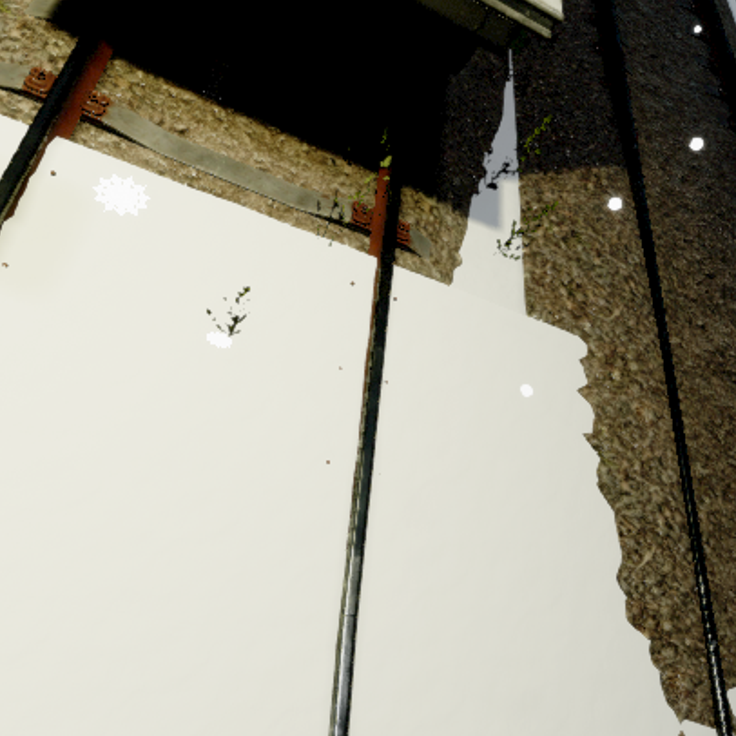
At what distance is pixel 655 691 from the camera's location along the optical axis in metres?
3.14

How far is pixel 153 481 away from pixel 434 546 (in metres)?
1.50

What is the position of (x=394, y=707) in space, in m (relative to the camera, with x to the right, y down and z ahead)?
(0.12, 1.61, 2.56)

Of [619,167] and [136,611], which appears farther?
[619,167]

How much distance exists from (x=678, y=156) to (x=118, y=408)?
6.49 metres

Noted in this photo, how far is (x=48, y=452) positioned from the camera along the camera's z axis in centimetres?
259

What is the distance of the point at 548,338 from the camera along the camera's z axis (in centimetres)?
433

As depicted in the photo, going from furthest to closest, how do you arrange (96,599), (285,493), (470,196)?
(470,196), (285,493), (96,599)

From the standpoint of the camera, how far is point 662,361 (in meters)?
4.63

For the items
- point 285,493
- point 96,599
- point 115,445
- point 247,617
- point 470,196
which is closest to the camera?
point 96,599

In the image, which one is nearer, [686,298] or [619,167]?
[686,298]

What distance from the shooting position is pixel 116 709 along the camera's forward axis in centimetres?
217

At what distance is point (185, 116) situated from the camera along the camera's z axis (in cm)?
416

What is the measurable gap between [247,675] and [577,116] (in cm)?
598

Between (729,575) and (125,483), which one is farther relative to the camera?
(729,575)

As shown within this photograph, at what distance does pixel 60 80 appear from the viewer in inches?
140

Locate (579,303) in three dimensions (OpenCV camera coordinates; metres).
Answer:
(1.67, -0.48, 4.67)

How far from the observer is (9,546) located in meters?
2.33

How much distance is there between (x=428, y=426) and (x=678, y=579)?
191 cm

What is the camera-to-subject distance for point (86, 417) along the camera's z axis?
8.98 ft

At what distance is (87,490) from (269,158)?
8.84 ft

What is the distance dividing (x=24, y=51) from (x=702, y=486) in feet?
17.5

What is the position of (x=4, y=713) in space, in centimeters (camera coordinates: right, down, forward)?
(-137, 130, 204)
